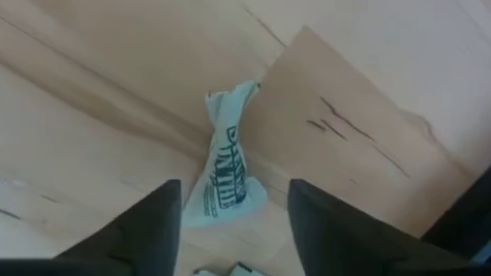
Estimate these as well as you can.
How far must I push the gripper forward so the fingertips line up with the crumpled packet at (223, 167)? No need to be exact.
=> 1 cm
